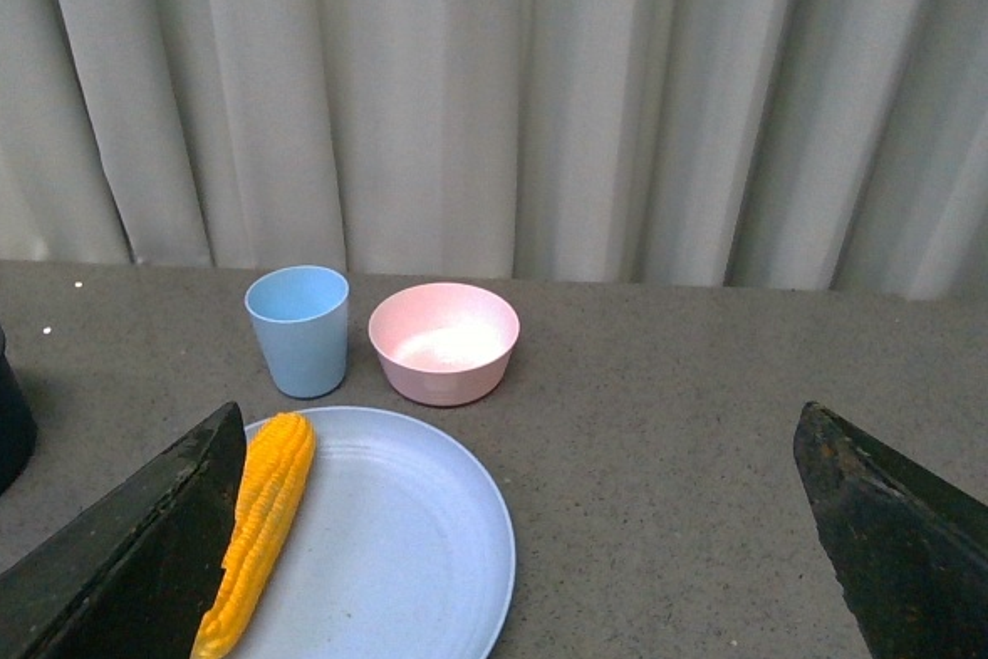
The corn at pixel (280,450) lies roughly 34.6 centimetres from the fingertips.
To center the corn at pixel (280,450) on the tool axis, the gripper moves 11.5 centimetres left and 23.5 centimetres down.
